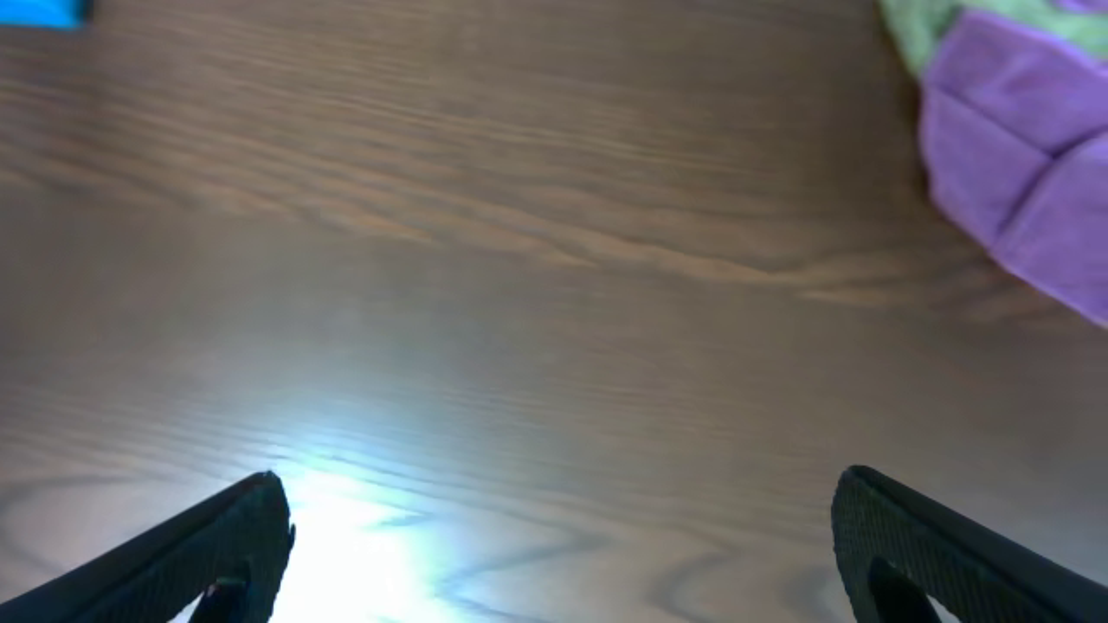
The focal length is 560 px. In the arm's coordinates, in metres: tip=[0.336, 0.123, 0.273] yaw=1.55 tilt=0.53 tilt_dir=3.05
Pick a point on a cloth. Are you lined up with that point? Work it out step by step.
Cloth: at (1013, 127)
Where the gripper would land: (534, 401)
Error right in the image ≈ 0.318 m
Error up in the image ≈ 0.184 m
Image right, in the arm's axes = (cos(yaw), sin(yaw)) = (cos(1.55), sin(1.55)) = (0.021, 1.000)
Image up, in the arm's axes = (-sin(yaw), cos(yaw)) = (-1.000, 0.021)
Move = error right * image right + error up * image up = 0.318 * (0.021, 1.000) + 0.184 * (-1.000, 0.021) = (-0.177, 0.322) m
New position = tip + move = (0.336, 0.123) + (-0.177, 0.322) = (0.159, 0.445) m
Length of the move = sqrt((-0.177)^2 + 0.322^2) = 0.367 m
Lined up (within 0.02 m)? 0.367 >= 0.02, so no
